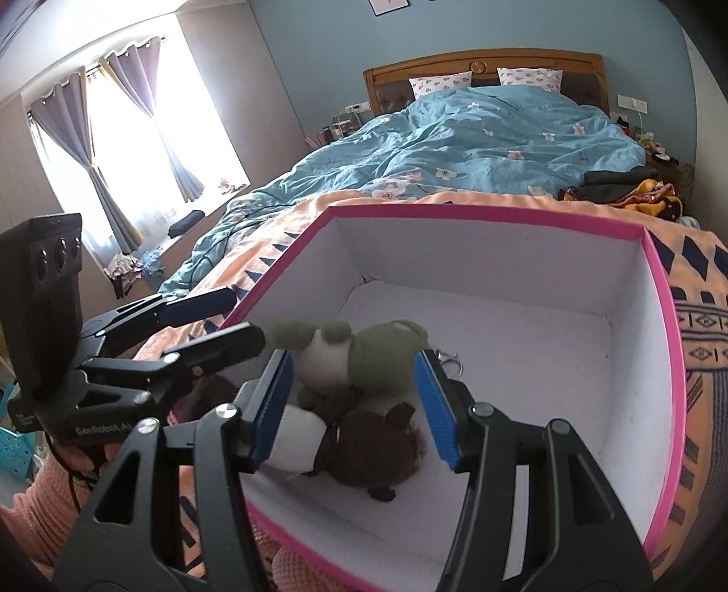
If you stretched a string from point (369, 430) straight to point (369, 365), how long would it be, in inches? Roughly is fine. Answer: 2 inches
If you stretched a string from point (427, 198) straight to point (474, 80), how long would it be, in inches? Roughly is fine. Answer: 64 inches
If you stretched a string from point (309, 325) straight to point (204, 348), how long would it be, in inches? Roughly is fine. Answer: 4 inches
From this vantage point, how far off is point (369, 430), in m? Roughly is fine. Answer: 0.16 meters
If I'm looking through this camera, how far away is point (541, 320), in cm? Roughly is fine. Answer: 21 centimeters
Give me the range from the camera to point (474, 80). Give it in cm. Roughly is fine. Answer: 134 centimeters
